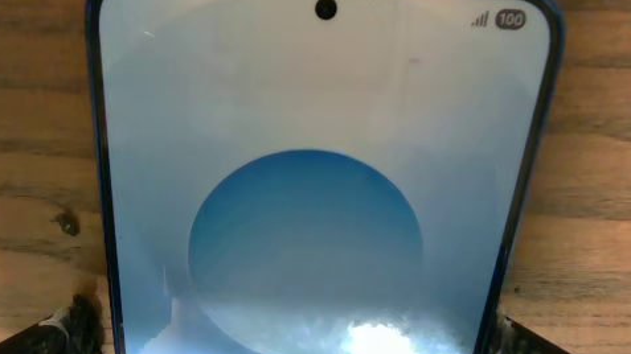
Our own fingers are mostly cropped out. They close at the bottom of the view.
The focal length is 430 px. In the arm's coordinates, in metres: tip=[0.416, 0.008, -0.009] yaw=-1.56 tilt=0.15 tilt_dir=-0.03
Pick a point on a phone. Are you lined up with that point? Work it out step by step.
Phone: at (322, 99)
Where the gripper would land: (280, 337)
Error right in the image ≈ 0.007 m
Error up in the image ≈ 0.052 m
Image right, in the arm's axes = (cos(yaw), sin(yaw)) = (cos(-1.56), sin(-1.56)) = (0.011, -1.000)
Image up, in the arm's axes = (-sin(yaw), cos(yaw)) = (1.000, 0.011)
Move = error right × image right + error up × image up = 0.007 × (0.011, -1.000) + 0.052 × (1.000, 0.011) = (0.052, -0.006) m
New position = tip + move = (0.416, 0.008) + (0.052, -0.006) = (0.468, 0.002) m
Distance to move = √(0.052² + (-0.006)²) = 0.052 m
Lined up (within 0.02 m)? 0.052 ≥ 0.02, so no
